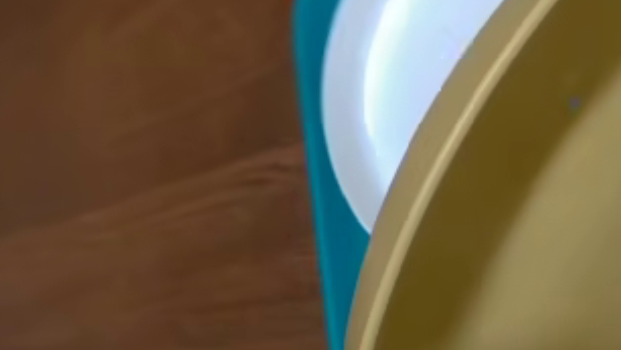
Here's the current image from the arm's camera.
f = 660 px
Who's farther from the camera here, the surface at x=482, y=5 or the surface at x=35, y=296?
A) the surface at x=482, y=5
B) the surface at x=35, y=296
B) the surface at x=35, y=296
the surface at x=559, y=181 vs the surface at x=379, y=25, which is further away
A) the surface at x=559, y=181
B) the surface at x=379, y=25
B) the surface at x=379, y=25
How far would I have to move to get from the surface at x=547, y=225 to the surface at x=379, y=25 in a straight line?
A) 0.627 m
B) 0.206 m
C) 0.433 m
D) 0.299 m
B) 0.206 m
